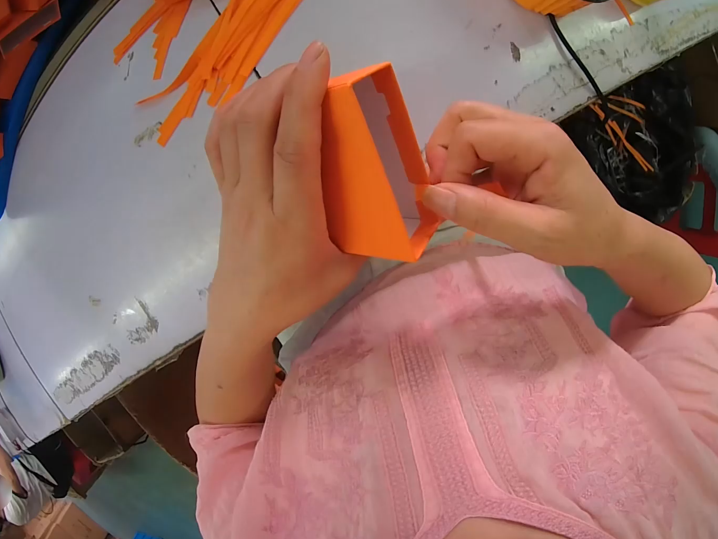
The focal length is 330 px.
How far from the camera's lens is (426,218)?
0.593ft

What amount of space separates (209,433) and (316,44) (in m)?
0.31

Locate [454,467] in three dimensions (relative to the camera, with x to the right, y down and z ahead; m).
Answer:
(0.054, 0.117, 0.158)

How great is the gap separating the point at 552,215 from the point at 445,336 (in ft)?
0.43

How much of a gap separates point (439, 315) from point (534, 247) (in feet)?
0.44

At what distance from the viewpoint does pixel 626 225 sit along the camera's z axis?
0.14 meters

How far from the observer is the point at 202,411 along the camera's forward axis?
0.27 m

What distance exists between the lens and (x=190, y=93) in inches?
9.18

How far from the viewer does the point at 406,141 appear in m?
0.15

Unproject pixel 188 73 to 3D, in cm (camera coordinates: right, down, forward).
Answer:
(-15.7, -17.4, 22.5)

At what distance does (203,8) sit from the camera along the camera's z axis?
208mm

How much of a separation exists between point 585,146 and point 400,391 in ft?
1.95

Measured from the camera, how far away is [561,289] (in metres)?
0.24

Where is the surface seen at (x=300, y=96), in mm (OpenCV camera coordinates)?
(-23, -65, 109)

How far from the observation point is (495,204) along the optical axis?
0.456 feet

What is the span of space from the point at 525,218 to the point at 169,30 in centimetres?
34.8

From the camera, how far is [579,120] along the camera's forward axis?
18.57 inches
